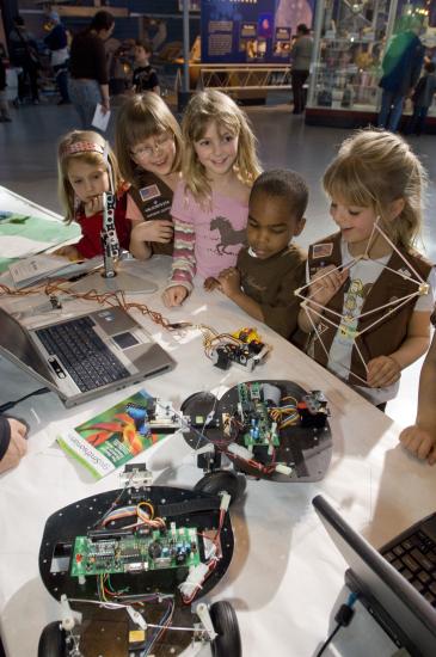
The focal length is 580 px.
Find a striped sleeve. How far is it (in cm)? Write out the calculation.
Pixel: (183, 255)
Edge pixels: (183, 284), (184, 221)
Size in the image = sqrt((184 - 183)^2 + (284 - 221)^2) = 63 px
Actual size: about 19.1 cm
Depth = focal length * actual size / size in the image = 580 * 19.1 / 63 = 175.8 cm
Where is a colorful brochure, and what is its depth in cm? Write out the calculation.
Pixel: (120, 433)
Edge pixels: (72, 455), (172, 409)
Size in the image = sqrt((172 - 72)^2 + (455 - 409)^2) = 110 px
Actual size: about 22.3 cm
Depth = focal length * actual size / size in the image = 580 * 22.3 / 110 = 117.6 cm
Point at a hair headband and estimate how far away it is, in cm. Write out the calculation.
Pixel: (83, 148)
Edge pixels: (61, 151), (105, 147)
Size in the image = sqrt((105 - 61)^2 + (151 - 147)^2) = 44 px
Actual size: about 13.7 cm
Depth = focal length * actual size / size in the image = 580 * 13.7 / 44 = 180.6 cm
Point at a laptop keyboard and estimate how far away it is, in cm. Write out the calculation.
Pixel: (83, 354)
Edge pixels: (48, 326), (117, 380)
Size in the image = sqrt((117 - 48)^2 + (380 - 326)^2) = 88 px
Actual size: about 20.4 cm
Depth = focal length * actual size / size in the image = 580 * 20.4 / 88 = 134.5 cm
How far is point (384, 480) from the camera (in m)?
1.095
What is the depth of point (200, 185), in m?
1.663
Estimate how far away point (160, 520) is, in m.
0.987
